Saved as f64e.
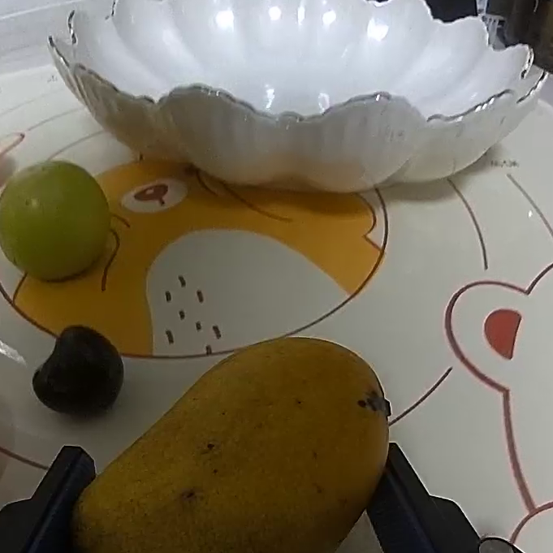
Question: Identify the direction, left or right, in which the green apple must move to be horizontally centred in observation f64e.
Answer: right

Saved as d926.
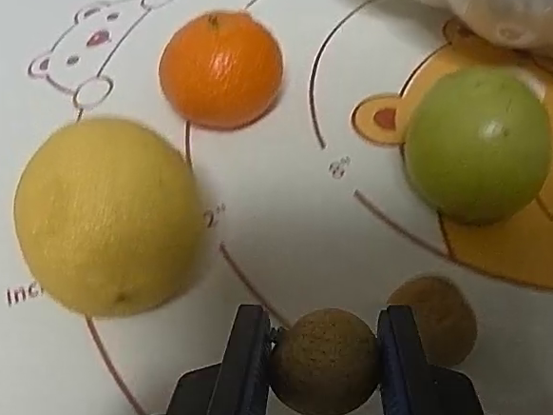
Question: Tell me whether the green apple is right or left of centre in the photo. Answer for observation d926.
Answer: right

